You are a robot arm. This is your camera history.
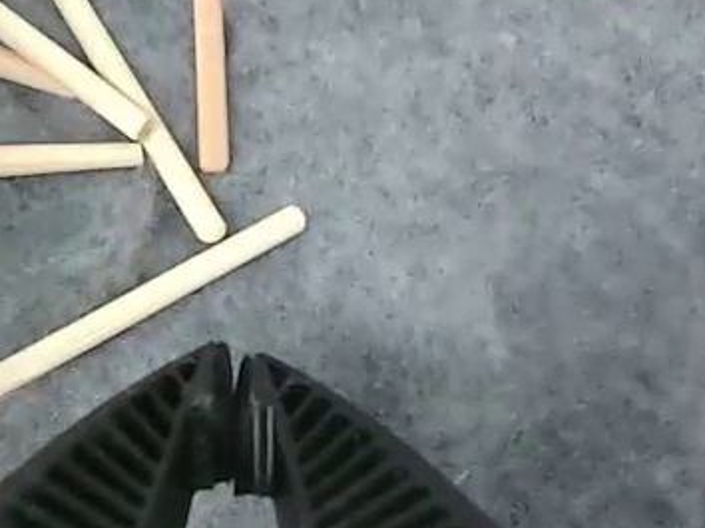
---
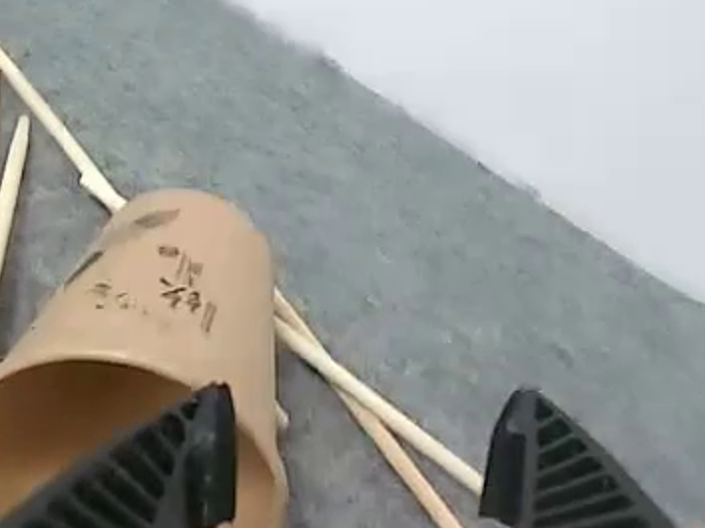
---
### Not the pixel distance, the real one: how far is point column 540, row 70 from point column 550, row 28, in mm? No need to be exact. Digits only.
20

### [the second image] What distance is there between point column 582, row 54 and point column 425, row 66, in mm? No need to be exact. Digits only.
73

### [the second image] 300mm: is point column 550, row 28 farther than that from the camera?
Yes.

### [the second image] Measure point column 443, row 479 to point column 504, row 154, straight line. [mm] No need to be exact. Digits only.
199

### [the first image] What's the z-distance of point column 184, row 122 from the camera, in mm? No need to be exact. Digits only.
204

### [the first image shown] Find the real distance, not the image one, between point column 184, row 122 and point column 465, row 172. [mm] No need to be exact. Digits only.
67

